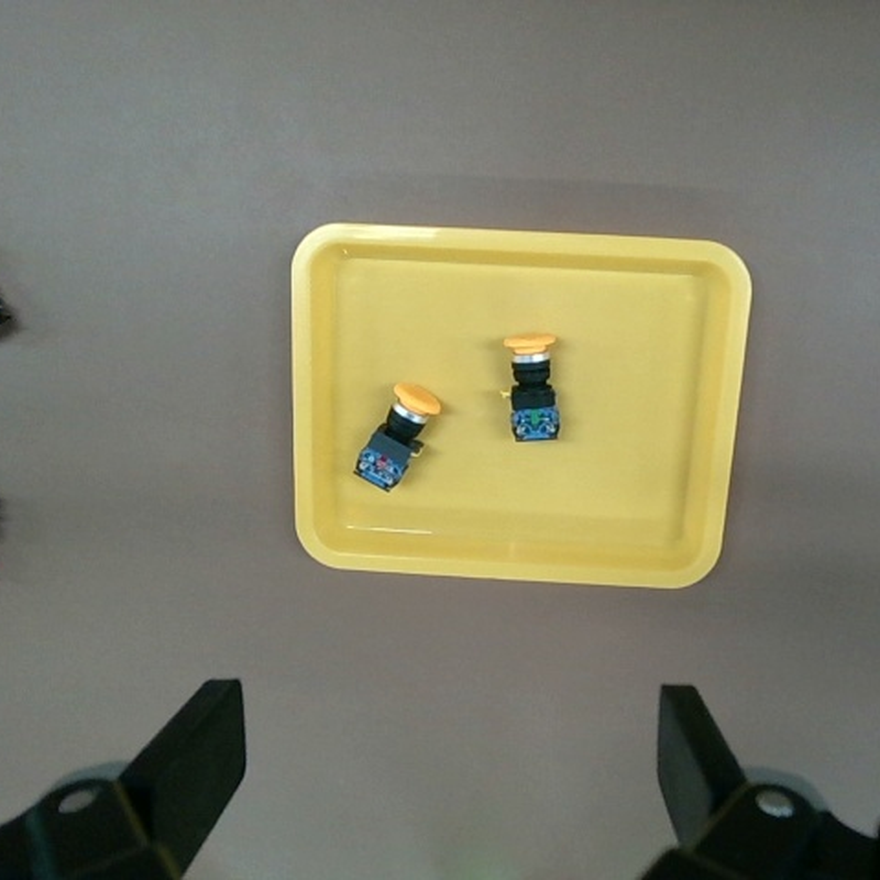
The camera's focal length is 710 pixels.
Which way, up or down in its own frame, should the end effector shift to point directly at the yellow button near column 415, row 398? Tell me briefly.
You'd move up.
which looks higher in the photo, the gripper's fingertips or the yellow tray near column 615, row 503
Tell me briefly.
In the photo, the yellow tray near column 615, row 503 appears higher than the gripper's fingertips.
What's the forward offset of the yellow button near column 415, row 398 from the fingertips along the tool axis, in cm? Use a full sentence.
Measured along the approach axis, the fingertips are short of the yellow button near column 415, row 398 by 37.7 cm.
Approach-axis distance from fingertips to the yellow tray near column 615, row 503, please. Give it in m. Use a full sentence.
Projected onto the approach axis, the distance from the fingertips to the yellow tray near column 615, row 503 comes to 0.408 m.
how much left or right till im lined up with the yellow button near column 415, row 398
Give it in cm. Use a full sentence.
Laterally, the yellow button near column 415, row 398 lies away from the gripper tips by 5.4 cm left.
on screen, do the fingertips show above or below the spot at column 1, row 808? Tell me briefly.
In the photo, the fingertips are above the spot at column 1, row 808.
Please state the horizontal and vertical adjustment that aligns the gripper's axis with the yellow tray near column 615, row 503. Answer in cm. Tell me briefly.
Shift 10.2 cm right and 3.6 cm down.
